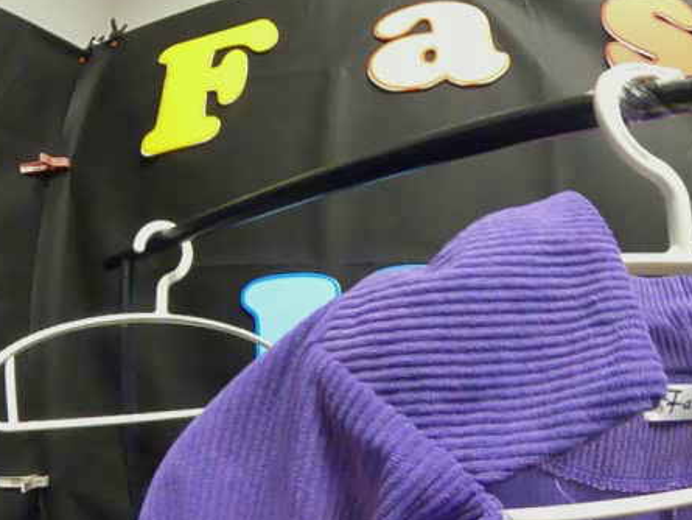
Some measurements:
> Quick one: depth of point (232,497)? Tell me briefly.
Estimated at 13 centimetres.
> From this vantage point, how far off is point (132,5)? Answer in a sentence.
The camera is 115 centimetres from point (132,5).
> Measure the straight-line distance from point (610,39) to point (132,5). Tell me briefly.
Around 120 centimetres.
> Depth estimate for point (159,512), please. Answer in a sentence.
It's about 14 centimetres away.
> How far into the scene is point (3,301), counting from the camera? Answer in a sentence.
The depth is 82 centimetres.
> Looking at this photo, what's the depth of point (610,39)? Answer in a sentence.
The depth is 71 centimetres.
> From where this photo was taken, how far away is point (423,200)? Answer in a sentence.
Its depth is about 73 centimetres.
